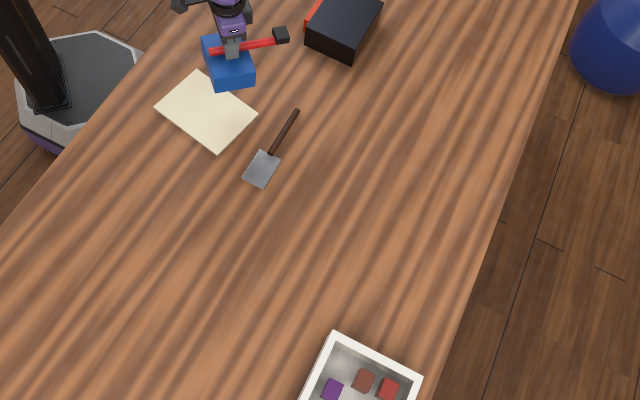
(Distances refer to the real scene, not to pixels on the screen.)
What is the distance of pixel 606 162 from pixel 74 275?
7.265 ft

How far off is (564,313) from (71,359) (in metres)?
1.768

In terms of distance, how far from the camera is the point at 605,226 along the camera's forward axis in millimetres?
2222

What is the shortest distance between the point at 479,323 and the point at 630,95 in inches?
55.59

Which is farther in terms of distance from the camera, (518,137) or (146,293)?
(518,137)

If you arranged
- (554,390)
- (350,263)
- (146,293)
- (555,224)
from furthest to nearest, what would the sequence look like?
(555,224), (554,390), (350,263), (146,293)

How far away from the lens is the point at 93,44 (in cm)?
202.1

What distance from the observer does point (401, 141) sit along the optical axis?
1284 mm

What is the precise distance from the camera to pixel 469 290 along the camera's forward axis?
3.770 feet

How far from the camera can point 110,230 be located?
3.671 ft

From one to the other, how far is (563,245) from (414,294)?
1304 millimetres

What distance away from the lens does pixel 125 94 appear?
1.256 metres

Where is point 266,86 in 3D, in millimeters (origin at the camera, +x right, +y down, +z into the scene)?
(-133, -281, 1307)

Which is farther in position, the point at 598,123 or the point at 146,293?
the point at 598,123

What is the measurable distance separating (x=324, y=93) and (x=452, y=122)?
0.329 meters

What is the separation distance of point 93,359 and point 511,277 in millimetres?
1603

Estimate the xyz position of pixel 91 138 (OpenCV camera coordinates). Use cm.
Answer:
(-52.0, -14.0, 120.1)

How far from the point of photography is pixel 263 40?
1118 mm

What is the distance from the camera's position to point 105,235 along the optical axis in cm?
111.4

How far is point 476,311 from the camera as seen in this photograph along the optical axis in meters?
2.014

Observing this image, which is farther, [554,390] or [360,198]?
[554,390]

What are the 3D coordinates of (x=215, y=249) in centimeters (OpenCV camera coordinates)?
(-22.3, 10.6, 112.6)

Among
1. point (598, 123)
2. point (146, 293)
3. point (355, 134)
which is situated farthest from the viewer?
point (598, 123)
